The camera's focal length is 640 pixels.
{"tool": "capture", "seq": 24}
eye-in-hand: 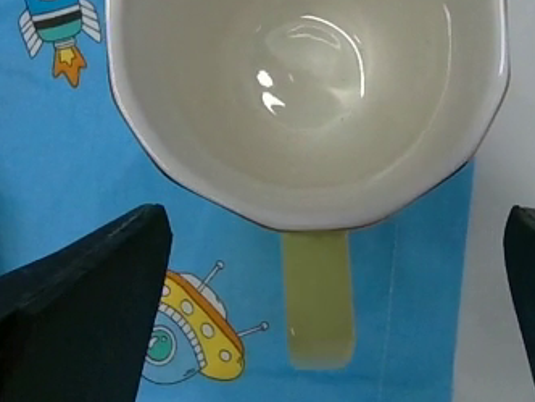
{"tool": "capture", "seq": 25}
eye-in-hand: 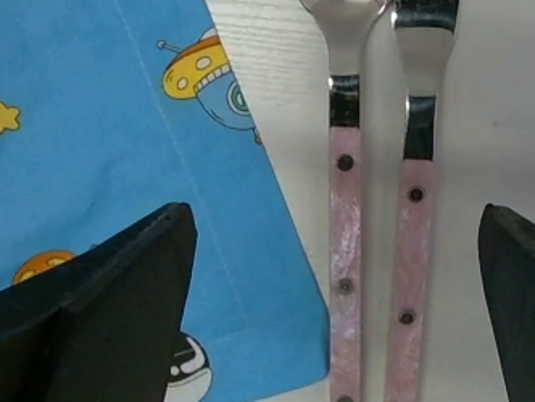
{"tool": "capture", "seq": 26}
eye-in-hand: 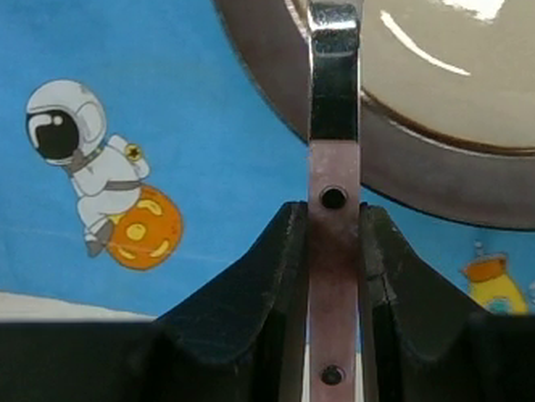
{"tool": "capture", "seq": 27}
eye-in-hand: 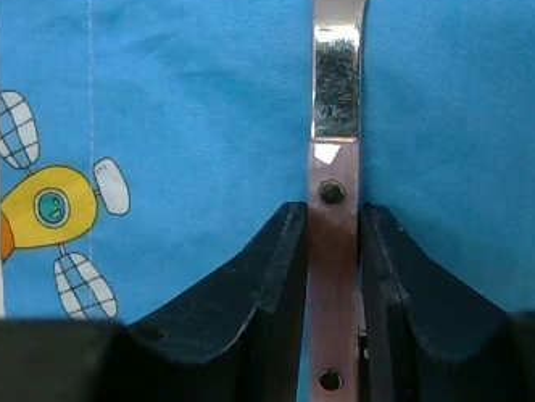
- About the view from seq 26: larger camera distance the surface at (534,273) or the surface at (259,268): the surface at (534,273)
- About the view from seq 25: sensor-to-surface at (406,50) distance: 219 mm
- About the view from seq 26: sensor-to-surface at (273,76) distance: 214 mm
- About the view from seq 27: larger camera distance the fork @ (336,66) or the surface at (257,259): the fork @ (336,66)
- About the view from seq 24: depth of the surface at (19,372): 88 mm
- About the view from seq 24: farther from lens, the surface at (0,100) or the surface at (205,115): the surface at (0,100)
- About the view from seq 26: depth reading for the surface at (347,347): 145 mm
